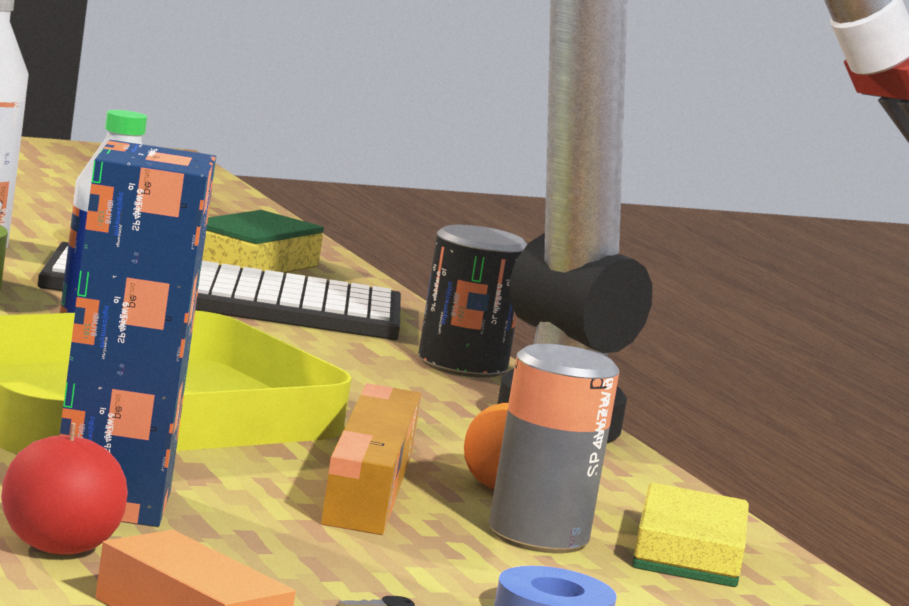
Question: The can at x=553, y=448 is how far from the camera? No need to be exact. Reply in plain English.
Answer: The distance between the lens and the can at x=553, y=448 is 5 ft.

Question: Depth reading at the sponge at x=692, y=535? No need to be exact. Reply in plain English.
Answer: In this image, the depth of the sponge at x=692, y=535 is roughly 5 ft.

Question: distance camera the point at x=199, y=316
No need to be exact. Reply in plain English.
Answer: From the viewpoint of this photo, the point at x=199, y=316 is 6 ft away.

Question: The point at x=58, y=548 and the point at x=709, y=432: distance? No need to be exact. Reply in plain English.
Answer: The point at x=709, y=432 lies at a distance from the point at x=58, y=548 of about 11 ft.

